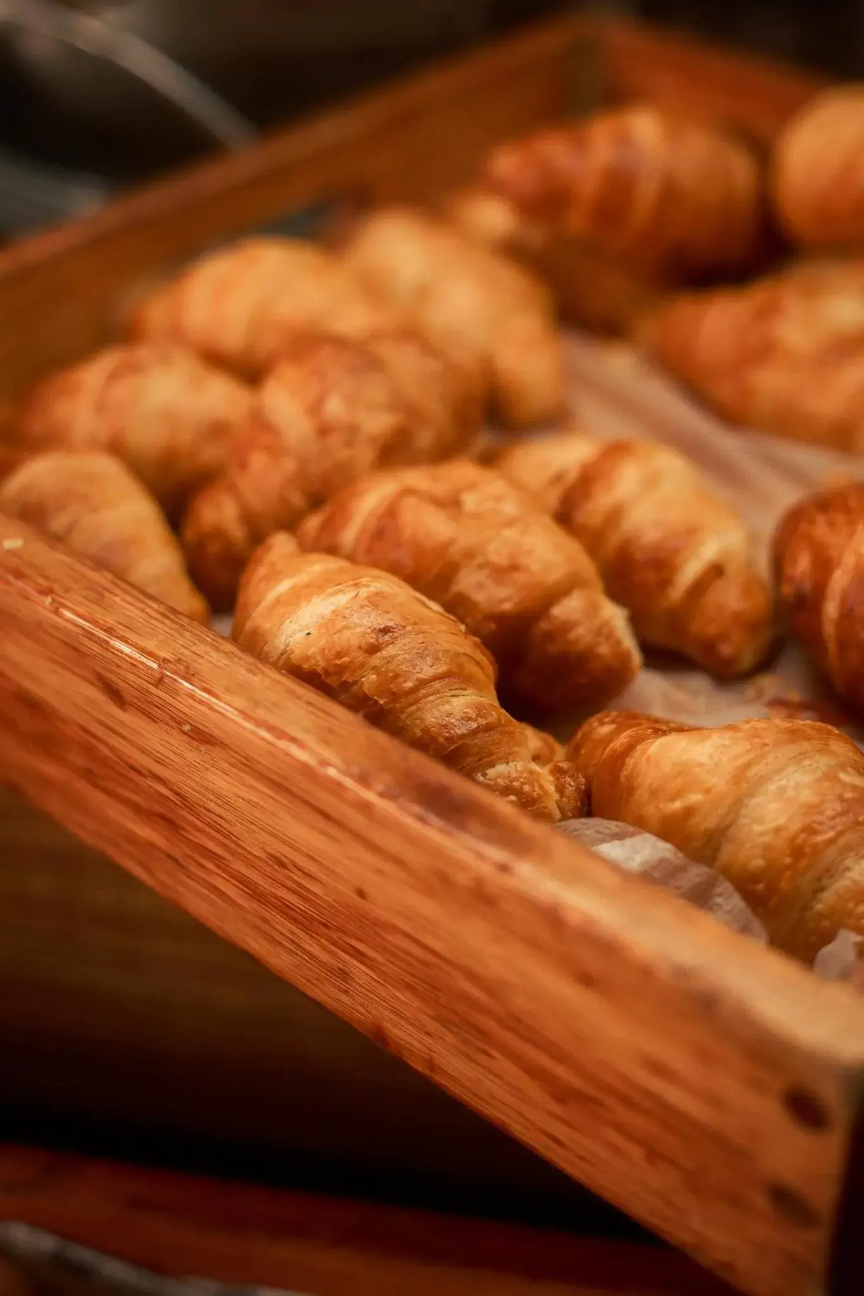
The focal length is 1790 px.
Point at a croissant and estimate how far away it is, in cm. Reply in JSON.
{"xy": [397, 670], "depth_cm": 47.3}
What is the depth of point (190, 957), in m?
0.555
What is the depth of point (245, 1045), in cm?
55.7
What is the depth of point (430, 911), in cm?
42.0
